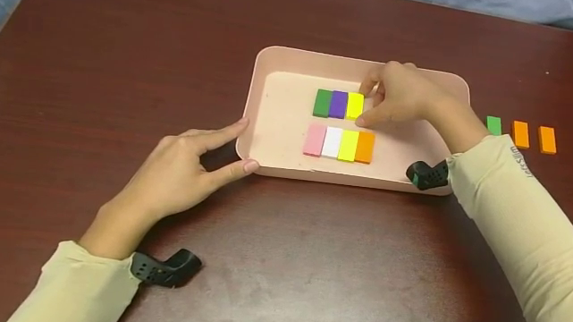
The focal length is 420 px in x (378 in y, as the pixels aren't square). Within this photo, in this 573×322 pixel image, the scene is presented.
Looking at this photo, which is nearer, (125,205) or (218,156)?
(125,205)

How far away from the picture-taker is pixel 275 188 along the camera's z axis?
499mm

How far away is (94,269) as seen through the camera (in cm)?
38.2

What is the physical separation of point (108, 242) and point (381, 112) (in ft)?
1.02

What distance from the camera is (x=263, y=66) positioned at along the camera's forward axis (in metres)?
0.57

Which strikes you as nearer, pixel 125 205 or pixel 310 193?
pixel 125 205

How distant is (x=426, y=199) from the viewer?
0.49m

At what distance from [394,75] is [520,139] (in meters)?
0.21

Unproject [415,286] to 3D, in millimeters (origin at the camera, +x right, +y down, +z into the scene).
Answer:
(139, 151, 433)

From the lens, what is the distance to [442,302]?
421 millimetres

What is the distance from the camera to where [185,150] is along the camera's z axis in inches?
16.97

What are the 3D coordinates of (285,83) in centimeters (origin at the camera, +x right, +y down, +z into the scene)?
(0.2, -11.0, 56.6)

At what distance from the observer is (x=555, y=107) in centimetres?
55.1

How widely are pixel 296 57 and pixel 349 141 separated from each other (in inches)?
5.63

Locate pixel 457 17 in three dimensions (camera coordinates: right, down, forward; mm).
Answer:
(286, -269, 692)

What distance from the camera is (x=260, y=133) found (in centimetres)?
53.5

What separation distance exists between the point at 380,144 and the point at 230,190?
18.9 centimetres

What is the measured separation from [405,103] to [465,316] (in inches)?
10.55

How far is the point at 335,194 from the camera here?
494mm

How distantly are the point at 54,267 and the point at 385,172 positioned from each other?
1.099ft
